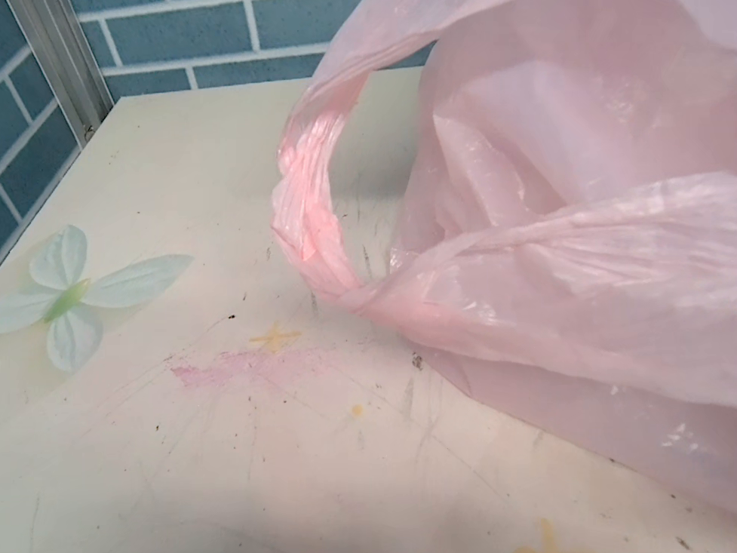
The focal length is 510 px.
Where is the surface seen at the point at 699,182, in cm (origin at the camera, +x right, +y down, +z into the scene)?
(6.0, -1.5, 10.4)

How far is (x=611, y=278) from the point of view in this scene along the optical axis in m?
0.109

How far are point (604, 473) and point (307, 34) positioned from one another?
36.0cm

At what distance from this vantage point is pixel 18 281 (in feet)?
0.896

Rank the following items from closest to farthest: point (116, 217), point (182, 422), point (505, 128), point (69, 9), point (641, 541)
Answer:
point (505, 128) → point (641, 541) → point (182, 422) → point (116, 217) → point (69, 9)

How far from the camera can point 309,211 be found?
15.1 centimetres

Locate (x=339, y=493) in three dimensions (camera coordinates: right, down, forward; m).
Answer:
(-0.011, 0.075, 0.178)

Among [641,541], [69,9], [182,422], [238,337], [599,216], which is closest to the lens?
[599,216]

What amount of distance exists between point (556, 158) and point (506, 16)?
0.112 feet

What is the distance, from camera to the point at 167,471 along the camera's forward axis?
18.7 centimetres

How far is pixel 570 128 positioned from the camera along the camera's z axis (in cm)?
12.9

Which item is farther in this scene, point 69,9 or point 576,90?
point 69,9

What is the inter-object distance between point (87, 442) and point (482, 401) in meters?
0.165

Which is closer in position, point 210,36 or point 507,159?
point 507,159

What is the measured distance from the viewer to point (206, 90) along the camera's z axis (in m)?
0.422

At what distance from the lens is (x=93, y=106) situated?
43.4 cm

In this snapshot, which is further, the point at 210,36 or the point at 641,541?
the point at 210,36

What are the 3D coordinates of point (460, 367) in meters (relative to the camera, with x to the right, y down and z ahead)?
(0.036, 0.036, 0.211)

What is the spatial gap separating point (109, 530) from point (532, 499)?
0.503 ft

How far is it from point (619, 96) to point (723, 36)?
2.0 cm

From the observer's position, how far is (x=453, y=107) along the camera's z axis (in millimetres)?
154

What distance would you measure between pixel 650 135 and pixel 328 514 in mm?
141

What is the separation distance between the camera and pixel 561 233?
0.112 metres
